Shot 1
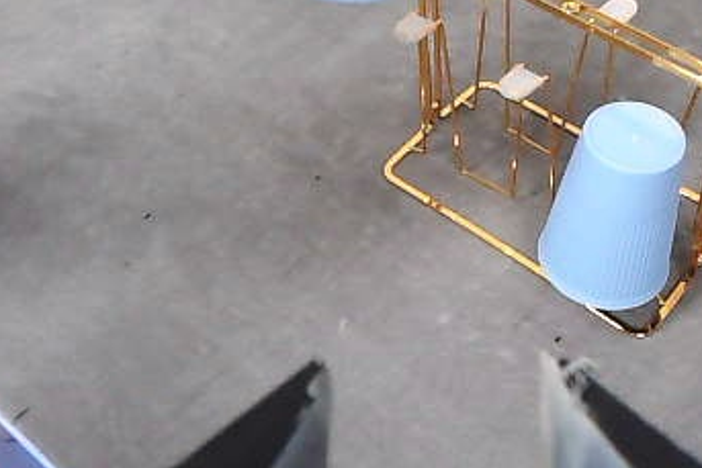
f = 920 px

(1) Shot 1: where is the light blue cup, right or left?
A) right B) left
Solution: A) right
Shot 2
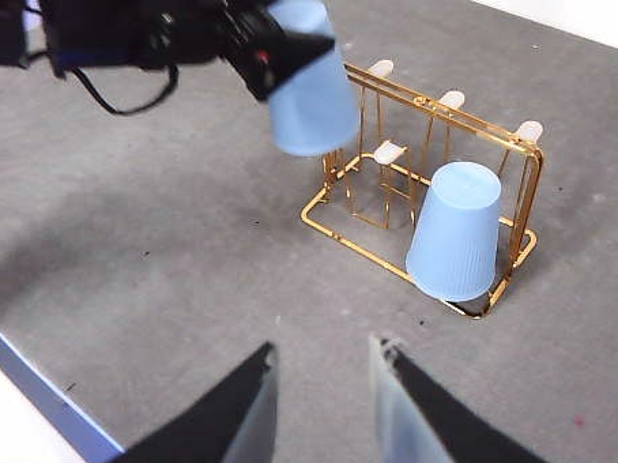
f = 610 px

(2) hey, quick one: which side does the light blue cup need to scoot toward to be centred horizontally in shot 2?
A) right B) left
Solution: B) left
